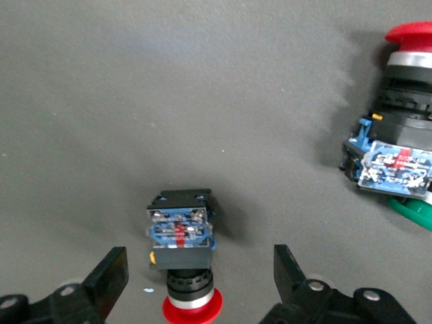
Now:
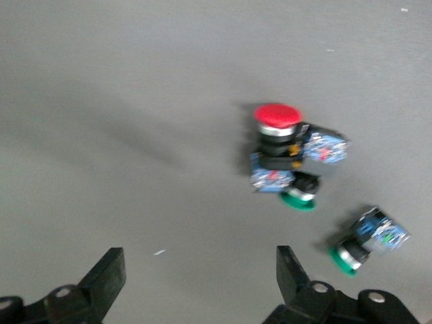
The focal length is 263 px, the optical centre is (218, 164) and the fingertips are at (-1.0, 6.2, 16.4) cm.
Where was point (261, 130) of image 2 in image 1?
[391, 62]
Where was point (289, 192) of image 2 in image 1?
[423, 198]
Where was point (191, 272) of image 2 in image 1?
out of view
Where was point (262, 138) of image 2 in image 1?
[388, 80]
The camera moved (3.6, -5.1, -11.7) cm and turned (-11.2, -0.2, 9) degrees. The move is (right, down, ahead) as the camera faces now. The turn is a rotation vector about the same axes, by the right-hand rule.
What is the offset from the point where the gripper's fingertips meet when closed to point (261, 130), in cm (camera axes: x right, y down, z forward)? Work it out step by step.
In image 1: (391, 62)
Lens distortion: small
Corrected for the turn = (391, 62) rotated by (11.2, 0.2, -9) degrees = (388, -34)
Parallax in y = -34 - 130 = -164 px
Pixels from centre = -34 - 164 = -198 px
Depth = (focal length * move down - pixels from centre * move ahead) / parallax = (263 * (-5.1) - (-198) * (-11.7)) / (-164) = (-1341.3 - 2316.6) / (-164) = -3657.9 / (-164) = 22.3 cm
Right of the camera = (x - centre x) * depth / focal length = (261 - 218) * 22.3 / 263 = 3.6 cm
Down from the camera = (y - centre y) * depth / focal length = (130 - 164) * 22.3 / 263 = -2.9 cm
Offset = (right, down, depth) - fingertips = (3.6, -2.9, 22.3) - (-1.0, 6.2, 16.4) = (4.6, -9.1, 5.9) cm
Would closing now pinch that exact spot? no
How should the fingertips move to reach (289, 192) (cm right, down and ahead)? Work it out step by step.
In image 1: (423, 198)
Lens distortion: small
Corrected for the turn = (423, 198) rotated by (11.2, 0.2, -9) degrees = (424, 114)
Parallax in x = 424 - 289 = 135 px
Pixels from centre = 424 - 218 = 206 px
Depth = (focal length * move right - pixels from centre * move ahead) / parallax = (263 * 3.6 - 206 * (-11.7)) / 135 = (946.8 - (-2410.2)) / 135 = 3357 / 135 = 24.9 cm
Right of the camera = (x - centre x) * depth / focal length = (289 - 218) * 24.9 / 263 = 6.7 cm
Down from the camera = (y - centre y) * depth / focal length = (192 - 164) * 24.9 / 263 = 2.7 cm
Offset = (right, down, depth) - fingertips = (6.7, 2.7, 24.9) - (-1.0, 6.2, 16.4) = (7.7, -3.5, 8.5) cm
Would closing now pinch that exact spot? no
